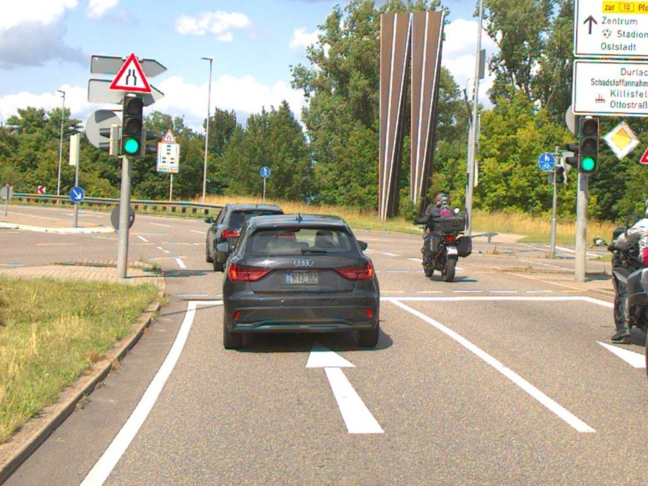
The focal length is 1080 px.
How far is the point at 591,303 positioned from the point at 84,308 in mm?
7946

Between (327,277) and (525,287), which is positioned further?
(525,287)

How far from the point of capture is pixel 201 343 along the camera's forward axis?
12315mm

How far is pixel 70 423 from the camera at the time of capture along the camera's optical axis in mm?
7730

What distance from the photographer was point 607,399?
343 inches

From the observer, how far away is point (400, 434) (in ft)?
24.4

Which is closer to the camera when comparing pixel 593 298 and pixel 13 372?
pixel 13 372

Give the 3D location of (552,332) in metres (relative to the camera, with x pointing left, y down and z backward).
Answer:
(-2.81, 1.05, -13.24)

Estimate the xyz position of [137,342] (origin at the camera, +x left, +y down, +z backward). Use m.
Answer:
(2.12, 1.07, -12.29)

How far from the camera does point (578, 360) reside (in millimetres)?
11126

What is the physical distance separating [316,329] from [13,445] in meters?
4.80

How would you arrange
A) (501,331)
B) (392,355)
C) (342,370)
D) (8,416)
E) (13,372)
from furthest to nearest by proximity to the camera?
(501,331), (392,355), (342,370), (13,372), (8,416)

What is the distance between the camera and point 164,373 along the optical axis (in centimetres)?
1006

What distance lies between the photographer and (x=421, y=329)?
13.3 meters

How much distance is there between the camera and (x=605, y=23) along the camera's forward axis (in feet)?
73.8

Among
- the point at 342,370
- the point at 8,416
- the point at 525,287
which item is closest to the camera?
the point at 8,416

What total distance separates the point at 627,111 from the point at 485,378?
14.1 metres

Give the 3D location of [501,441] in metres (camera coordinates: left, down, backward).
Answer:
(-1.17, 1.25, -7.12)

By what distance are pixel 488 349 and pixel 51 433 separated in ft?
18.6

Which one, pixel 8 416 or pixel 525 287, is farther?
pixel 525 287

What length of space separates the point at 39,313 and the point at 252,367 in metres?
4.12

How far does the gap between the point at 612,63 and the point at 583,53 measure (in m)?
0.63

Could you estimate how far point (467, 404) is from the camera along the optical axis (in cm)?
852
